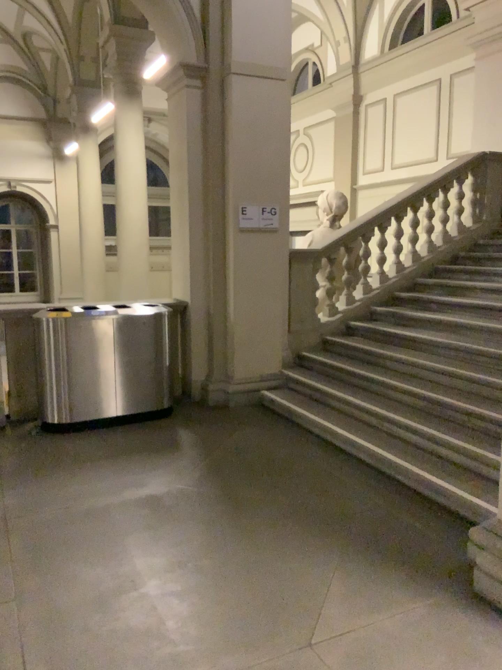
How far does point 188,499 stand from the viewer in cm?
342

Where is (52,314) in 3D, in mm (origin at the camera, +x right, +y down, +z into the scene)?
(-1621, -111, 4586)

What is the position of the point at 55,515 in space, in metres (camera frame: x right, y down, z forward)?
(-1.12, 1.08, 3.22)

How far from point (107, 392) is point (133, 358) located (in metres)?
0.36

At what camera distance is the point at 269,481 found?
3.70 meters

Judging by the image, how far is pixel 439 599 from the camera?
245cm

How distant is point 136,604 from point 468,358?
3.40 m

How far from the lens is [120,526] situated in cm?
309

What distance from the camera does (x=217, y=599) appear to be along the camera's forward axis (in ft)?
8.06

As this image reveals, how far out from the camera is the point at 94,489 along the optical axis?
140 inches

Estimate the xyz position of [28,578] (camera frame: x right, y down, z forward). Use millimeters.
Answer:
(-1033, 1171, 2613)

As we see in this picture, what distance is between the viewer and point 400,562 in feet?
8.98

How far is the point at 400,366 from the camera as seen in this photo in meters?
4.98

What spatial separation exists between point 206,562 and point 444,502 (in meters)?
1.41

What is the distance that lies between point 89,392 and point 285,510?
2.20m

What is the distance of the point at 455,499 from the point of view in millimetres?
3141

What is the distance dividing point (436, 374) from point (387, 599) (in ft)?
8.26

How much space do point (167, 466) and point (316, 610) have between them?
1808 mm
